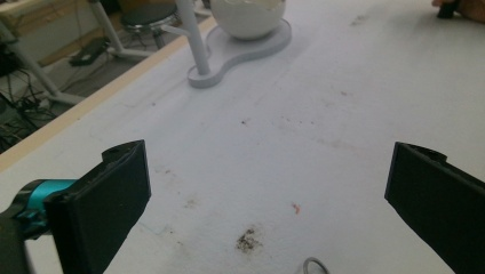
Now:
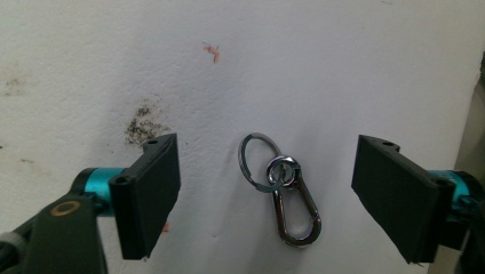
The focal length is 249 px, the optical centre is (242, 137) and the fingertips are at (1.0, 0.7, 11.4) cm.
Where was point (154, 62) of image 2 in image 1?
[263, 206]
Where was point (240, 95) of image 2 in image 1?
[309, 235]
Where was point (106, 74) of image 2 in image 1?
[235, 207]
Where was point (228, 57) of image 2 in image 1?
[304, 212]
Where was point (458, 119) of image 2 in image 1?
out of view
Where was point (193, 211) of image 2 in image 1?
out of view
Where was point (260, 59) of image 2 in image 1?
[324, 217]
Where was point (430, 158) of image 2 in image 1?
out of view
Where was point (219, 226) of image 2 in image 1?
out of view
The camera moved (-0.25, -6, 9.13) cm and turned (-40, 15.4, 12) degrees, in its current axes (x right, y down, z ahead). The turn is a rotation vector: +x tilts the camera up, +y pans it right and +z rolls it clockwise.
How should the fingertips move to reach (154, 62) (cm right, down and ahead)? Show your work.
Match in image 1: (263, 206)
Lens distortion: small
Corrected for the turn = (263, 206) rotated by (40, -15.4, -12) degrees = (187, 25)
Disparity in y = 25 - 62 = -37 px
Pixels from centre = 25 - 137 = -112 px
Depth = (focal length * move down - pixels from centre * move ahead) / disparity = (249 * (-6) - (-112) * 9.13) / (-37) = (-1494 - (-1022.56)) / (-37) = -471.44 / (-37) = 12.7 cm
Right of the camera = (x - centre x) * depth / focal length = (154 - 242) * 12.7 / 249 = -4.5 cm
Down from the camera = (y - centre y) * depth / focal length = (62 - 137) * 12.7 / 249 = -3.8 cm
From the fingertips = (right, down, depth) - fingertips = (-4.5, -3.8, 12.7) - (1.0, 0.7, 11.4) = (-5.5, -4.5, 1.3) cm
Between the fingers? no
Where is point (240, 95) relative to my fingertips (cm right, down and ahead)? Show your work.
Match in image 1: (309, 235)
Lens distortion: small
Corrected for the turn = (309, 235) rotated by (40, -15.4, -12) degrees = (238, 45)
Disparity in y = 45 - 95 = -50 px
Pixels from centre = 45 - 137 = -92 px
Depth = (focal length * move down - pixels from centre * move ahead) / disparity = (249 * (-6) - (-92) * 9.13) / (-50) = (-1494 - (-839.96)) / (-50) = -654.04 / (-50) = 13.1 cm
Right of the camera = (x - centre x) * depth / focal length = (240 - 242) * 13.1 / 249 = -0.1 cm
Down from the camera = (y - centre y) * depth / focal length = (95 - 137) * 13.1 / 249 = -2.2 cm
From the fingertips = (right, down, depth) - fingertips = (-0.1, -2.2, 13.1) - (1.0, 0.7, 11.4) = (-1.1, -2.9, 1.7) cm
Between the fingers? no
